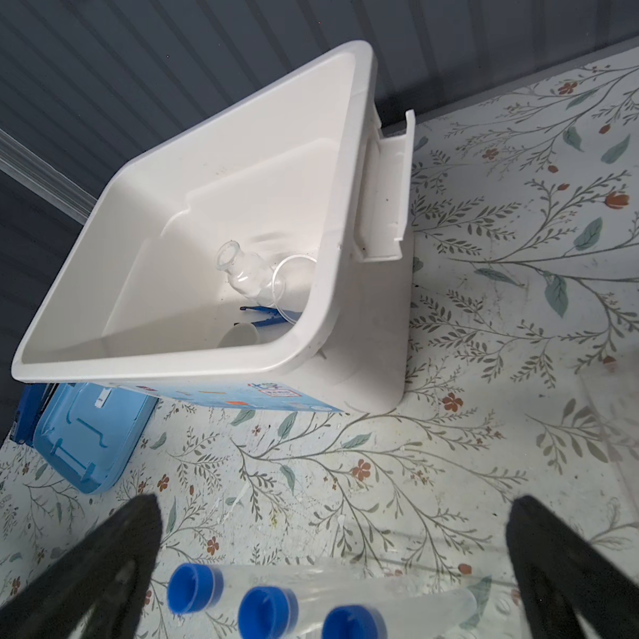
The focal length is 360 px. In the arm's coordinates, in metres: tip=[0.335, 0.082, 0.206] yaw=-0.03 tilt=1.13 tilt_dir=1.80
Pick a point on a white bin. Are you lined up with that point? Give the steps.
White bin: at (287, 178)
Where the gripper would land if lowered vertically: (468, 546)
Error right in the picture ≈ -0.098 m
Error up in the picture ≈ 0.295 m
Picture right, in the arm's axes = (cos(yaw), sin(yaw)) = (cos(-0.03), sin(-0.03)) = (1.000, -0.030)
Picture up, in the arm's axes = (-sin(yaw), cos(yaw)) = (0.030, 1.000)
Move = error right × picture right + error up × picture up = -0.098 × (1.000, -0.030) + 0.295 × (0.030, 1.000) = (-0.089, 0.298) m
New position = tip + move = (0.335, 0.082) + (-0.089, 0.298) = (0.246, 0.380) m
Length of the move = √((-0.089)² + 0.298²) = 0.311 m
Lined up (within 0.02 m)? 0.311 ≥ 0.02, so no
